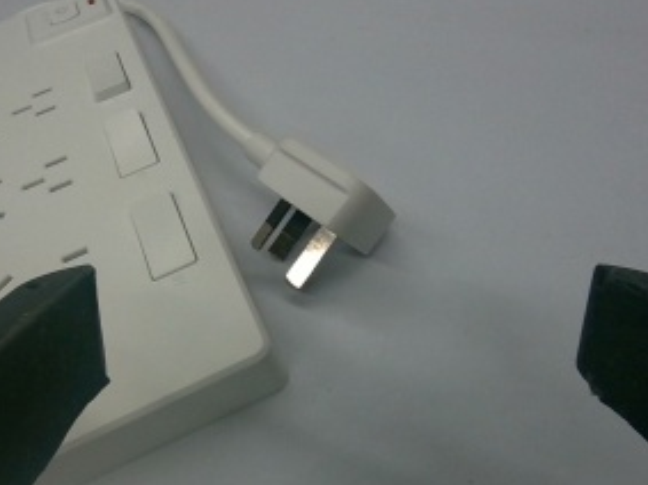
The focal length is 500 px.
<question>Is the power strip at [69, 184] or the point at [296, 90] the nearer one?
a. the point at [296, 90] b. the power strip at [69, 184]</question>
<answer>b. the power strip at [69, 184]</answer>
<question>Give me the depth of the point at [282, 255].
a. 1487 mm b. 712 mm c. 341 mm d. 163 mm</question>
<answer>d. 163 mm</answer>
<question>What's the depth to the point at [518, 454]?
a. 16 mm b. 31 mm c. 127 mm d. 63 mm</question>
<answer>c. 127 mm</answer>
